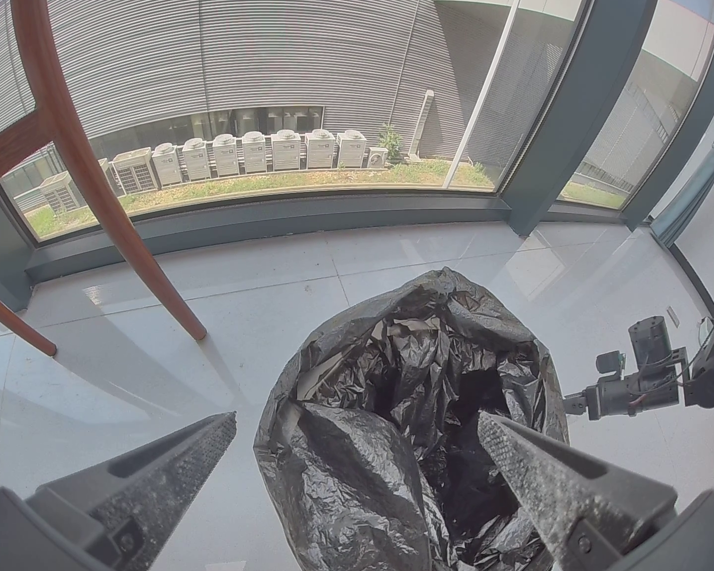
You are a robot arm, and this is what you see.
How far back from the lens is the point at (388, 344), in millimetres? 186 mm
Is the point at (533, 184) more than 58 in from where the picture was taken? nope
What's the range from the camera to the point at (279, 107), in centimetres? 44.1 cm
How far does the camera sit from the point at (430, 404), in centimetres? 19.3 cm
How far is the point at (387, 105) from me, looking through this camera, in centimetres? 50.6 cm
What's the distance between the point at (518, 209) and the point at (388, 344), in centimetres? 83.2 cm
